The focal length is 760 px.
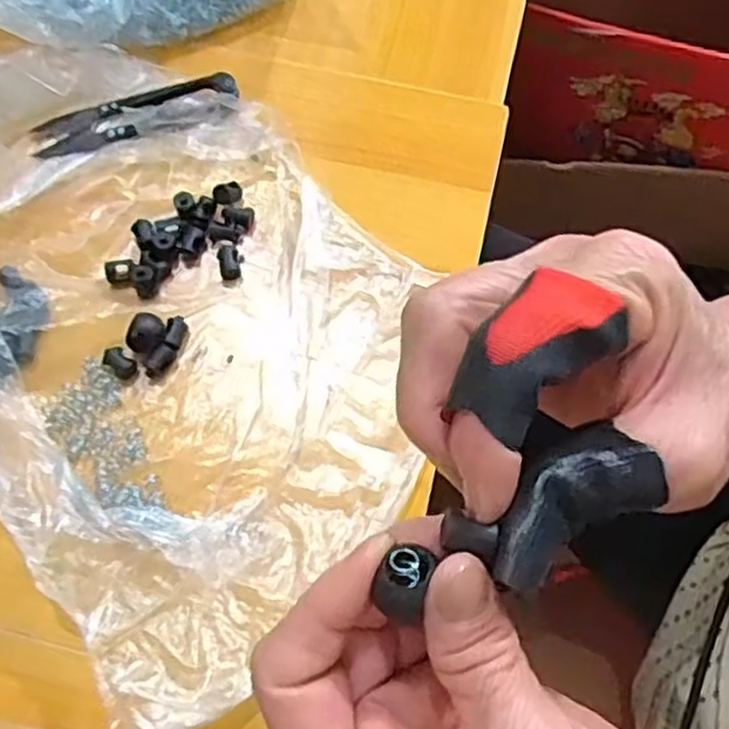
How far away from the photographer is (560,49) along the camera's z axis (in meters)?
0.636

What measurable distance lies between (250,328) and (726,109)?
1.660ft

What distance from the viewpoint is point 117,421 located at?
1.050ft

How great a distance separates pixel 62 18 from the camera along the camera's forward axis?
1.154 ft

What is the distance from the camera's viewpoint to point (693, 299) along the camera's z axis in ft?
0.616

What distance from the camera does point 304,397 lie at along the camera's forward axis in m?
0.325

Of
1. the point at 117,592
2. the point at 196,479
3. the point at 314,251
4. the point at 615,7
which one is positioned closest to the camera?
the point at 117,592

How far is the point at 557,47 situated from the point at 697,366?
0.527m

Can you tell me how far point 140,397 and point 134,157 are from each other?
12.3cm

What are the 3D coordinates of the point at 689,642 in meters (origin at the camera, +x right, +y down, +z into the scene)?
(0.142, 0.122, 0.330)

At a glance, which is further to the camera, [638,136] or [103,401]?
[638,136]

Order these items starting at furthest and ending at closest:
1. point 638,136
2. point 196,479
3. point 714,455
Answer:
point 638,136 → point 196,479 → point 714,455

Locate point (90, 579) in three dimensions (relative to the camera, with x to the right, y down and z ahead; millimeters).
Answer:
(-102, 80, 282)

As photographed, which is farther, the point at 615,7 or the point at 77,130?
the point at 615,7

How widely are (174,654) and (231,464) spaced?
0.250 ft

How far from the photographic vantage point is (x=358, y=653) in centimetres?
18.9

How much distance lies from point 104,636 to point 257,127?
240 millimetres

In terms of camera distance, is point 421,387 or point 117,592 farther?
point 117,592

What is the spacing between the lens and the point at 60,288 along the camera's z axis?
0.338 meters

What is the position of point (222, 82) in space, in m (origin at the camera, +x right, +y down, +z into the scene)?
(-0.071, -0.140, 0.376)

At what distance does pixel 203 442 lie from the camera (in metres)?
0.319

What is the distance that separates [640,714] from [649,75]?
505 millimetres

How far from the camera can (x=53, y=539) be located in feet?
0.918
